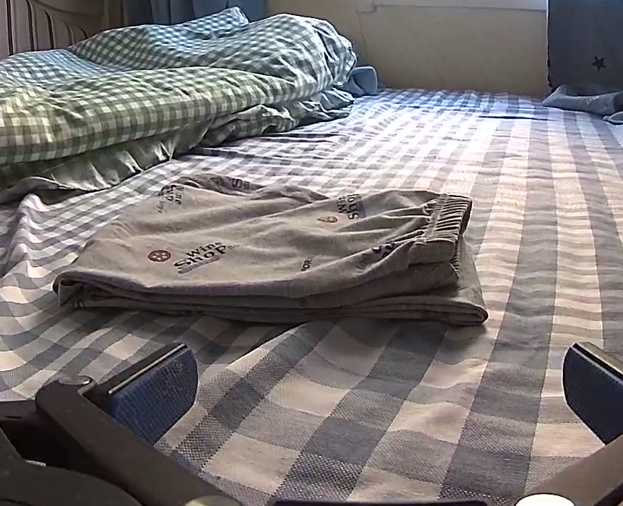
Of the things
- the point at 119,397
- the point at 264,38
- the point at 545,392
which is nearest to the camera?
the point at 119,397

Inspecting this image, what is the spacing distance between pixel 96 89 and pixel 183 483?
763 millimetres

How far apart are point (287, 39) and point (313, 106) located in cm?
14.3

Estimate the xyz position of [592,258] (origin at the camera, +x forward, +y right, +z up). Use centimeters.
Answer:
(41.6, 22.4, -0.7)

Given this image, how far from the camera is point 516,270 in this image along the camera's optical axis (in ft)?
1.321

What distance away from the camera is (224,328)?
1.133 feet

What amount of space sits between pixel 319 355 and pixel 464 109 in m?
0.967

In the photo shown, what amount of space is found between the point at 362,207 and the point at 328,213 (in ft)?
0.090

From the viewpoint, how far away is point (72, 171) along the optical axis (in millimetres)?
651

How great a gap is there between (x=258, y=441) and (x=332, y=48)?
0.953m

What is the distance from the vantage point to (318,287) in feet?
1.071

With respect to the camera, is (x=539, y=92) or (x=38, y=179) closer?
(x=38, y=179)

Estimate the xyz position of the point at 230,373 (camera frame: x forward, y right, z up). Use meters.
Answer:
(0.266, -0.039, -0.058)

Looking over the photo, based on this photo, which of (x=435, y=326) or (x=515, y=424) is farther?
(x=435, y=326)

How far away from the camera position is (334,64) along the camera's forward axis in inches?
41.61

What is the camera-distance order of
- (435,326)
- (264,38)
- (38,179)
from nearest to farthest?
1. (435,326)
2. (38,179)
3. (264,38)

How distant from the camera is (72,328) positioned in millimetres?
341

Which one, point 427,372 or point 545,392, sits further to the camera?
point 427,372

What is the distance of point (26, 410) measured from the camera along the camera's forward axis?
8.4 centimetres

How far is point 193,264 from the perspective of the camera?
0.385 meters

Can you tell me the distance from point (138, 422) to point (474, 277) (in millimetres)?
290

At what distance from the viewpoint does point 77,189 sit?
0.644m

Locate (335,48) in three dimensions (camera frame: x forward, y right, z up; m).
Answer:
(1.065, 0.042, 0.401)
